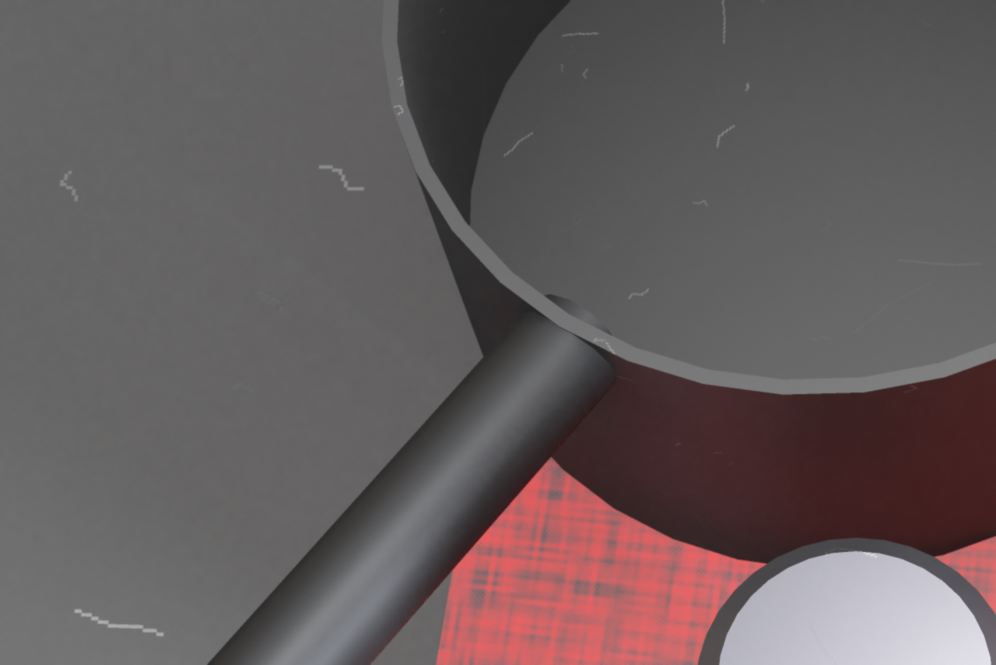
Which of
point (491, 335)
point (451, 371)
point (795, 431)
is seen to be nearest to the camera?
point (795, 431)

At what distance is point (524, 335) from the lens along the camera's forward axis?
0.655m

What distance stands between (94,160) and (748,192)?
0.149 meters

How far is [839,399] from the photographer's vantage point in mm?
645

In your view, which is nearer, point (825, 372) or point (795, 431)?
point (795, 431)

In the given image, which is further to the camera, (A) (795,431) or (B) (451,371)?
(B) (451,371)

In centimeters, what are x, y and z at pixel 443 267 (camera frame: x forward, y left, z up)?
(77.0, 1.2, 1.4)

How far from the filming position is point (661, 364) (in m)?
0.649

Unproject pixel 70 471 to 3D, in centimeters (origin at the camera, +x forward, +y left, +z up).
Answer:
(76.0, 9.3, -3.0)

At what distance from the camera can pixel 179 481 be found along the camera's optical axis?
0.756 meters

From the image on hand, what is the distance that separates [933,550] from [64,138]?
220 millimetres

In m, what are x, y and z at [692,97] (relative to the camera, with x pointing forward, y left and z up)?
(0.776, -0.043, 0.052)

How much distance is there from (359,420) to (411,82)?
0.091m

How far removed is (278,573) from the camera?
744mm

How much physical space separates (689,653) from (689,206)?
10.1cm

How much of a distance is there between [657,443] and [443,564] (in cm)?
6.7

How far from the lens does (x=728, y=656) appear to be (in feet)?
1.910

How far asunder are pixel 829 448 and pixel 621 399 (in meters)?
0.041

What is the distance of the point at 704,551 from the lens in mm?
734

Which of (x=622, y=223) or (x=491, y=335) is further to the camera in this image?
(x=622, y=223)

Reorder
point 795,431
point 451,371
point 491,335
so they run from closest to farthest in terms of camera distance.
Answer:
1. point 795,431
2. point 491,335
3. point 451,371

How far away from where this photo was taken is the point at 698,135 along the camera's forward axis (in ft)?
2.531

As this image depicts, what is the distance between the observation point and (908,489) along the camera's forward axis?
69.0 cm
